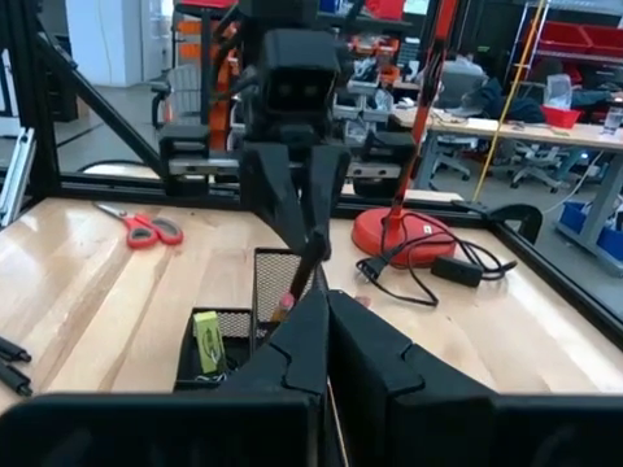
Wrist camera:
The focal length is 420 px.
Query: Could you figure out which of the spot at (597, 270) and the spot at (347, 251) is farther away?
(A) the spot at (597, 270) (B) the spot at (347, 251)
Result: A
Query: Which is the far one, the spot at (621, 363) or the spot at (165, 175)?
(A) the spot at (621, 363) (B) the spot at (165, 175)
Result: A
Query: How far are the spot at (621, 363) and the spot at (597, 270) from each other?
(A) 257.0 cm (B) 119.4 cm
Result: A
Query: Find the distance between the spot at (203, 183) and the camera.
(A) 30.8 cm (B) 20.6 cm (C) 13.8 cm (D) 9.2 cm
Result: A
